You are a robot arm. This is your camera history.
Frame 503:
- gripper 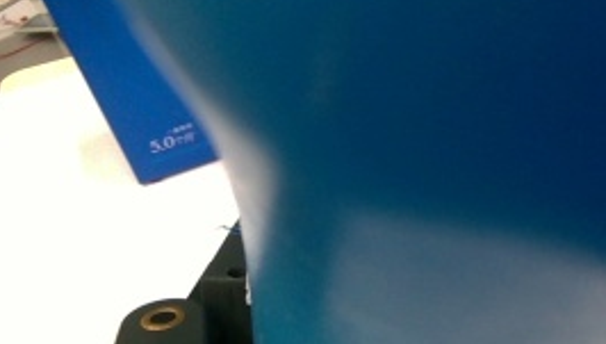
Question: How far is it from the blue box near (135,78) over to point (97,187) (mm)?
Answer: 109 mm

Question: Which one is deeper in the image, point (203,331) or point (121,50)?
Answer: point (121,50)

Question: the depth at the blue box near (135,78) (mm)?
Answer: 345 mm

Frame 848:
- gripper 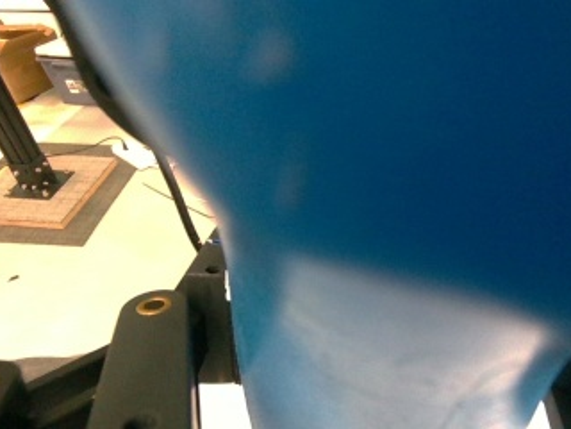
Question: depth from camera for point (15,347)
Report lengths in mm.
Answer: 1056 mm

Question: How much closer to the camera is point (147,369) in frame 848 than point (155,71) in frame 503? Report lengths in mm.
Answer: 283 mm

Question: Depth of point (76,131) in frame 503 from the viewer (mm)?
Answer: 477 mm

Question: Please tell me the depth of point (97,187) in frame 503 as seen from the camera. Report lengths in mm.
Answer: 407 mm

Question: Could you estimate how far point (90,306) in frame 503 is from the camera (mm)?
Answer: 317 mm

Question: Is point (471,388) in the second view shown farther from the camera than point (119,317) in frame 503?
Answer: no

